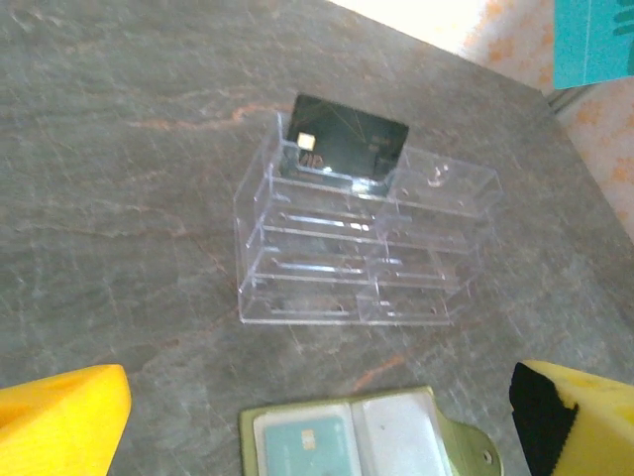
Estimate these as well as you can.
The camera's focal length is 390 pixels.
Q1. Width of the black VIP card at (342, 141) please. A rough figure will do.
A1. 5 centimetres

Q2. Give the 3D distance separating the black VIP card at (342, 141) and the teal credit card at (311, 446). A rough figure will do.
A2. 20 centimetres

